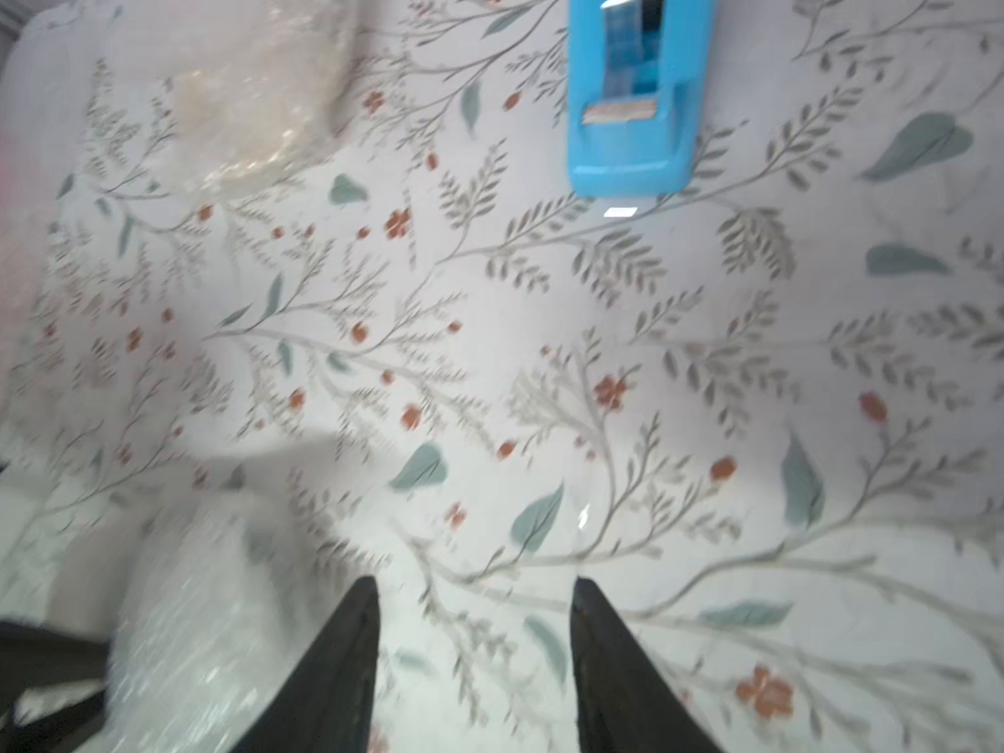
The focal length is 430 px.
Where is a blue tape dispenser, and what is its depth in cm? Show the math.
Location: (640, 22)
Opposite edges: (568, 87), (702, 87)
Span in pixels = 702 − 568 = 134 px
Physical span ≈ 5.1 cm
Depth = focal length × physical span ÷ span in pixels = 430 × 5.1 ÷ 134 = 16.4 cm
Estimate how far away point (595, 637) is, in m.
0.076
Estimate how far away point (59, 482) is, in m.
0.339
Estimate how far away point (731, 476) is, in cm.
16.1
